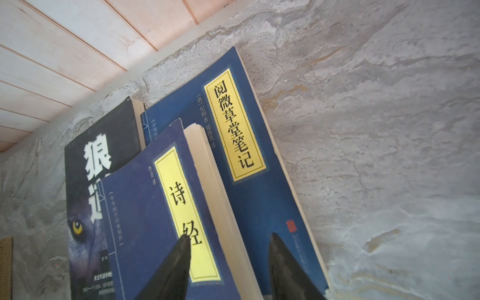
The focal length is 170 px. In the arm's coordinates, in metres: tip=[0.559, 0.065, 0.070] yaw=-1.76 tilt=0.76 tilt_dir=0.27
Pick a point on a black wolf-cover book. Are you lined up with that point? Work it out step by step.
Black wolf-cover book: pixel (105, 147)
Spot straight below the gripper: (250, 228)
Gap right in the picture ≈ -0.183 m
Gap up in the picture ≈ 0.072 m
Picture right, in the arm's axes = (cos(yaw), sin(yaw)) = (cos(-1.76), sin(-1.76)) = (-0.188, -0.982)
Picture up, in the arm's axes = (-sin(yaw), cos(yaw)) = (0.982, -0.188)
Move = gap right × picture right + gap up × picture up = -0.183 × (-0.188, -0.982) + 0.072 × (0.982, -0.188) = (0.105, 0.166) m
New position = tip + move = (0.559, 0.065) + (0.105, 0.166) = (0.664, 0.231) m
Distance to move = √(0.105² + 0.166²) = 0.196 m
Lined up (within 0.02 m)? 0.196 ≥ 0.02, so no
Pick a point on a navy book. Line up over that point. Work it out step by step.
Navy book: pixel (215, 101)
Spot straight below the gripper: (250, 228)
Gap right in the picture ≈ -0.032 m
Gap up in the picture ≈ 0.104 m
Picture right, in the arm's axes = (cos(yaw), sin(yaw)) = (cos(-1.76), sin(-1.76)) = (-0.188, -0.982)
Picture up, in the arm's axes = (-sin(yaw), cos(yaw)) = (0.982, -0.188)
Move = gap right × picture right + gap up × picture up = -0.032 × (-0.188, -0.982) + 0.104 × (0.982, -0.188) = (0.108, 0.012) m
New position = tip + move = (0.559, 0.065) + (0.108, 0.012) = (0.667, 0.077) m
Distance to move = √(0.108² + 0.012²) = 0.109 m
Already lined up (within 0.02 m)? 0.109 ≥ 0.02, so no
